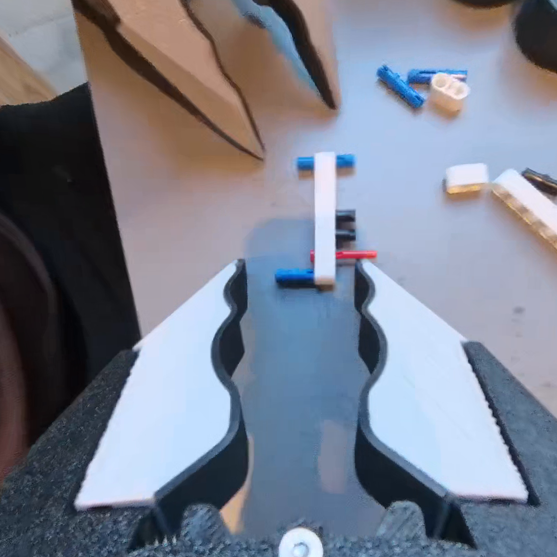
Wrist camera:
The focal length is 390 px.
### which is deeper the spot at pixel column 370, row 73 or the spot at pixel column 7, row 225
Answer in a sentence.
Ranking the spot at pixel column 370, row 73 and the spot at pixel column 7, row 225 by depth, the farther comes out as the spot at pixel column 7, row 225.

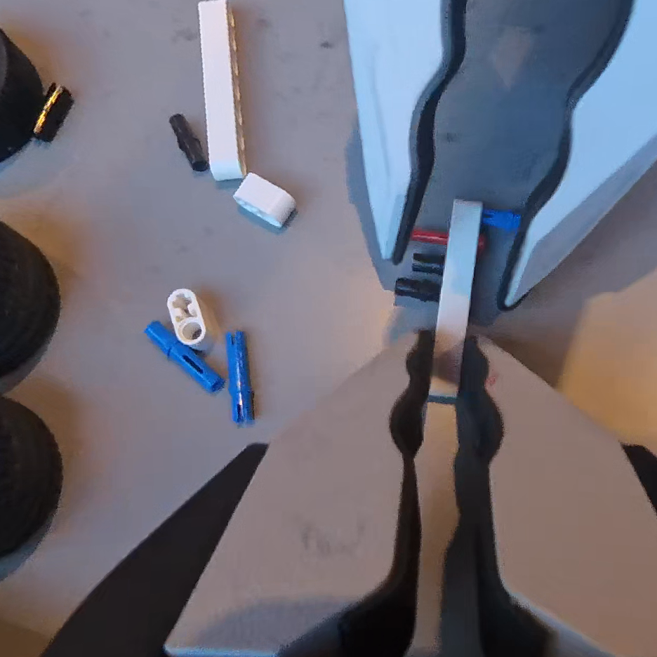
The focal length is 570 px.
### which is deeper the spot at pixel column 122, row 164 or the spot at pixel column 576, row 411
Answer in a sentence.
Ranking the spot at pixel column 122, row 164 and the spot at pixel column 576, row 411 by depth, the farther comes out as the spot at pixel column 122, row 164.

